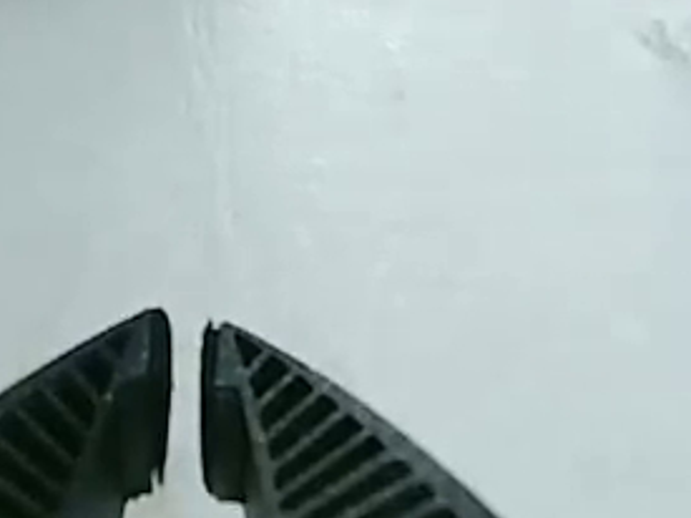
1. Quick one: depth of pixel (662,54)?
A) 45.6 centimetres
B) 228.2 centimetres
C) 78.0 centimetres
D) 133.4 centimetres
A
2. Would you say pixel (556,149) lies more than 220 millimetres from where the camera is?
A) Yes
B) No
A
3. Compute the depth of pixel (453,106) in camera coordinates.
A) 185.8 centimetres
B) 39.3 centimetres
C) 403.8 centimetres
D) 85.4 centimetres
B
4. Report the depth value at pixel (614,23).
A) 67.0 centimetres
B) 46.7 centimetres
B
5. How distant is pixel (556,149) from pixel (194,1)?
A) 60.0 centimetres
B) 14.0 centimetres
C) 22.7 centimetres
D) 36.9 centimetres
B
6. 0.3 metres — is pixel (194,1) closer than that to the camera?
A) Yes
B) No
B
